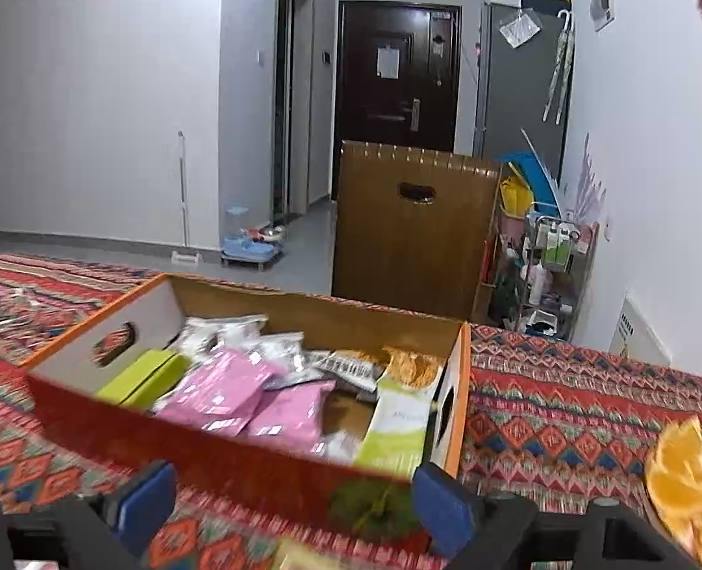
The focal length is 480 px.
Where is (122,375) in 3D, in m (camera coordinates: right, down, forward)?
(-0.204, 0.077, 0.392)

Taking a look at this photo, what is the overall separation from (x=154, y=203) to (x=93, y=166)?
1.868 feet

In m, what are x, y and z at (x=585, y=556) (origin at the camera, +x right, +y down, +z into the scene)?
(0.040, 0.042, 0.063)

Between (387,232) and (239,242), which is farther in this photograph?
(239,242)

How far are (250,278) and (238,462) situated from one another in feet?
8.233

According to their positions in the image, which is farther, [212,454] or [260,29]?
[260,29]

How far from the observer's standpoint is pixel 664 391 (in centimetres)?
48.7

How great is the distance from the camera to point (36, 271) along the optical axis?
2.255 feet

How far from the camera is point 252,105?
3.030 metres

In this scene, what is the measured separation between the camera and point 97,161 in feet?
9.414

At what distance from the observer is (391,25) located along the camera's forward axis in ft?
13.642

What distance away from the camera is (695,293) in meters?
0.871

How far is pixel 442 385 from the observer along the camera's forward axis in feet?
1.409

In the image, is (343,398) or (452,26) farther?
(452,26)

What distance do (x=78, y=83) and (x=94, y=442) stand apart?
10.707 ft

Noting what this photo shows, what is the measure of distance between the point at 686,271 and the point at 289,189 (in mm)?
3407

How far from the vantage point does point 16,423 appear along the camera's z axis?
338mm

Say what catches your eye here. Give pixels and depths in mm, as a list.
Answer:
- orange-printed packet (415, 369): 437 mm
- green carton (142, 378): 386 mm
